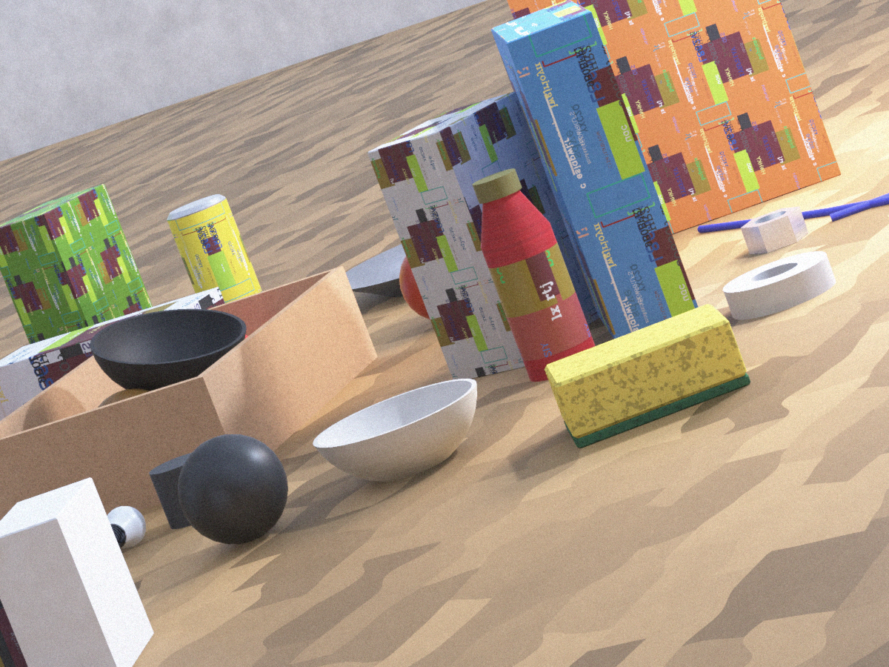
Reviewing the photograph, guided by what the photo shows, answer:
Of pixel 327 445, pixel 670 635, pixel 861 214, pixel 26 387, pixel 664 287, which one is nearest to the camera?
pixel 670 635

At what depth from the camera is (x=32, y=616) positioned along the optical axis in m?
1.61

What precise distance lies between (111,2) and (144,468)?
13.592 ft

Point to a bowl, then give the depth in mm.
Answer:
[165,346], 2227 mm

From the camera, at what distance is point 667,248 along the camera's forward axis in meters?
2.01

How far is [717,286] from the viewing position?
6.848 ft

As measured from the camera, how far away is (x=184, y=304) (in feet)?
8.04

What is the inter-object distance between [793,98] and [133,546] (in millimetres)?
683

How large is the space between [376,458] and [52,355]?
707mm

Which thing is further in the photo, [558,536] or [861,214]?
[861,214]

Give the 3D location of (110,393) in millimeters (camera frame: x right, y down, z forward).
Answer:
(-256, 46, 2322)

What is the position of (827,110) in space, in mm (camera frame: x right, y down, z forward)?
(342, -199, 2707)

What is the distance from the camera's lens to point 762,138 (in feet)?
7.69

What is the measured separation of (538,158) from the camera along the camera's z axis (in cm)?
210.9

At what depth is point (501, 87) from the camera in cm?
399.4

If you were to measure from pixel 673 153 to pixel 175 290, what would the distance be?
93.6 cm

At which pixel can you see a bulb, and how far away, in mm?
(127, 525), 1939 mm

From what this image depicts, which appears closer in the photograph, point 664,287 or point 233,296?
point 664,287

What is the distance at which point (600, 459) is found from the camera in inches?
67.45
